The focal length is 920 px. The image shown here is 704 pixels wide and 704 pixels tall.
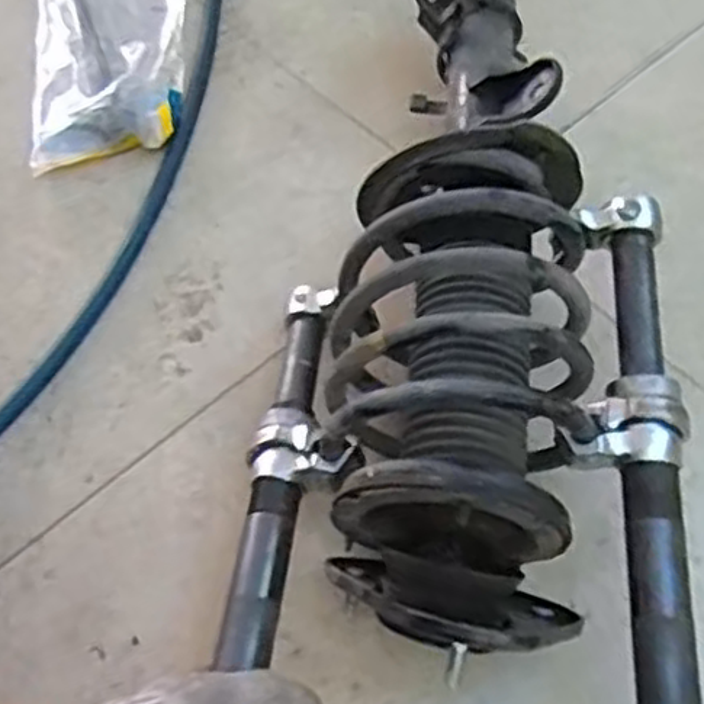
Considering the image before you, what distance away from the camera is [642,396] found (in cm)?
55.1

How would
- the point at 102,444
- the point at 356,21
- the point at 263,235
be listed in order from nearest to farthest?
1. the point at 102,444
2. the point at 263,235
3. the point at 356,21

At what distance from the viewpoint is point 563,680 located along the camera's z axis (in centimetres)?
58.0

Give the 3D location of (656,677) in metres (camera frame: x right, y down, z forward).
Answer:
(0.158, 0.172, 0.503)

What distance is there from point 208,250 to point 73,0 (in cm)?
32.2

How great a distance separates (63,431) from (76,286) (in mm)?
125

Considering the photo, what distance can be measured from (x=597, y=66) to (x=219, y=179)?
0.369m

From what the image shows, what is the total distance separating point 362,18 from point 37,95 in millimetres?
312

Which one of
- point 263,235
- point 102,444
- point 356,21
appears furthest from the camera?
point 356,21

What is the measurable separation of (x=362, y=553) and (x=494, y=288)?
0.185 m

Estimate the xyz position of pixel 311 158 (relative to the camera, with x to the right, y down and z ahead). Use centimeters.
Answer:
(-3.8, -16.5, 79.4)

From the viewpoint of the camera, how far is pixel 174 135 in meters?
0.781

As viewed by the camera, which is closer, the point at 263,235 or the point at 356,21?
the point at 263,235

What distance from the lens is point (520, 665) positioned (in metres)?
0.583

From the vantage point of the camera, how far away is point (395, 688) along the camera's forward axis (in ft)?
1.873

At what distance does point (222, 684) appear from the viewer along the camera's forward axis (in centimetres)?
46.8

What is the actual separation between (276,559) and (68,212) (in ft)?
1.202

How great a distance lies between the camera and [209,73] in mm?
848

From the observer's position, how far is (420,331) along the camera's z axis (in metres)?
0.528

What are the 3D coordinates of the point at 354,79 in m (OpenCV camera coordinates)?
(-0.001, -0.245, 0.837)

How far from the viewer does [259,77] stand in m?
0.854
